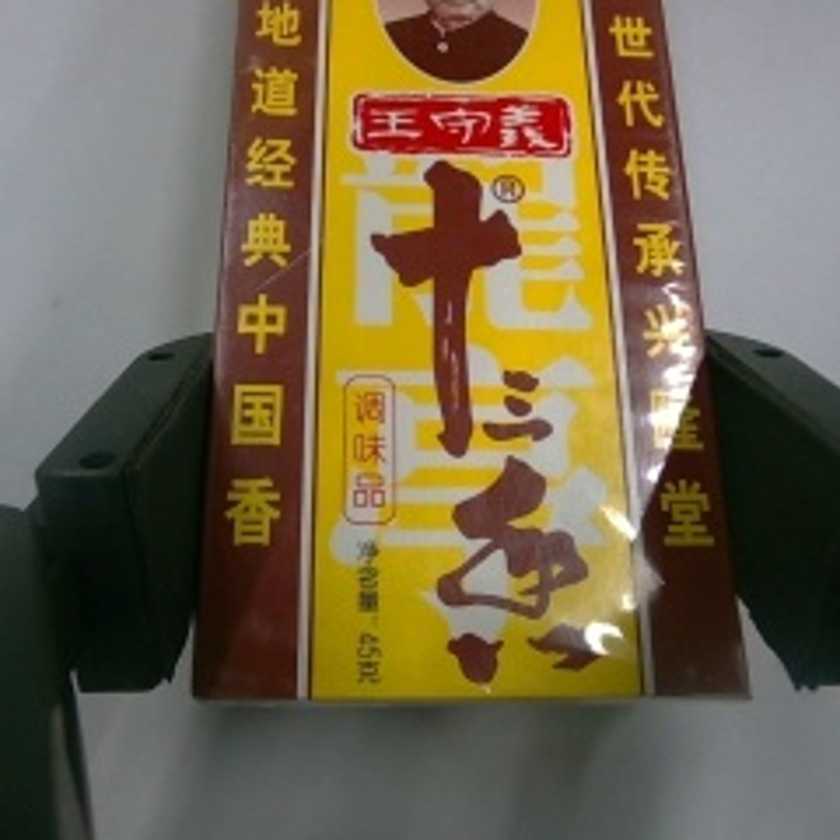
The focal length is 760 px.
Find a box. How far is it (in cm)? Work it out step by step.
Position in the image: (463, 516)
Edge pixels: (218, 350), (701, 350)
Size in the image = 701 − 218 = 483 px
Physical size ≈ 5.3 cm
Distance from the camera = focal length × physical size ÷ size in the image = 760 × 5.3 ÷ 483 = 8.3 cm
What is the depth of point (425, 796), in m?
0.097
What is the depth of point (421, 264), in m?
0.085
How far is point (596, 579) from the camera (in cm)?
7.6
